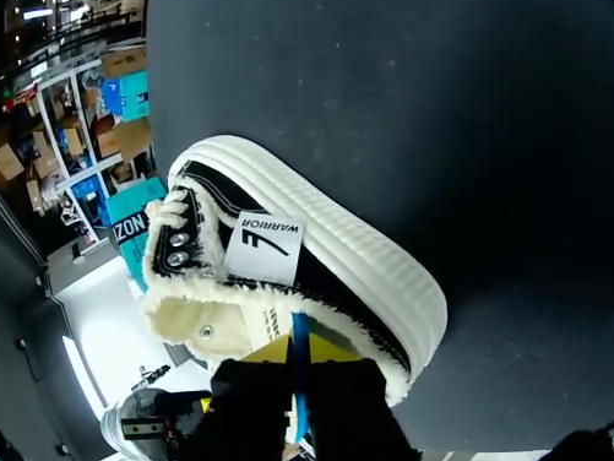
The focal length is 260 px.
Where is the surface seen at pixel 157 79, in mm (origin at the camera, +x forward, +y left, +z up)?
(291, 223, 232)

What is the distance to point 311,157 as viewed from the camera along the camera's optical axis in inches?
5.55

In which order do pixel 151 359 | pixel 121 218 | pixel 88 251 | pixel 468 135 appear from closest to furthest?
pixel 468 135
pixel 121 218
pixel 151 359
pixel 88 251

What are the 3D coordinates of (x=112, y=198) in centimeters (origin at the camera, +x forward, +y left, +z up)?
(44.7, 43.0, 7.5)

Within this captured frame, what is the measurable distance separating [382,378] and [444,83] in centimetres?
10.2

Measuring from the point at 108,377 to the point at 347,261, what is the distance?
3.844 metres

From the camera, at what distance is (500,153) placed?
2.68 inches

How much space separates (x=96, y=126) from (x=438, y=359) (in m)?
3.257

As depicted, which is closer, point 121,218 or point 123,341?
point 121,218

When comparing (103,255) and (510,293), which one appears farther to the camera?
(103,255)

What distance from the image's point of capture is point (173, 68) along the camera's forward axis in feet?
0.754

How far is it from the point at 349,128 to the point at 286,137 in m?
0.049

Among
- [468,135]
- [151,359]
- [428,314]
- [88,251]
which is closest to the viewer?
[468,135]

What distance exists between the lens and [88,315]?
100.19 inches

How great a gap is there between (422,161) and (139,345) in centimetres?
368.6

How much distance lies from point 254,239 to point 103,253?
13.684 ft

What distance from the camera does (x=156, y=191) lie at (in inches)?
19.36

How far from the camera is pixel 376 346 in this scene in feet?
0.310

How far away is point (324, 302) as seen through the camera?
10.3cm

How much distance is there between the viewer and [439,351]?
4.90 inches

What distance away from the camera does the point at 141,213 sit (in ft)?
1.469

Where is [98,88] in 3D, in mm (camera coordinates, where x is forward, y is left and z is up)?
(1484, 1867, 1313)

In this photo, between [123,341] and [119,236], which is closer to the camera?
[119,236]
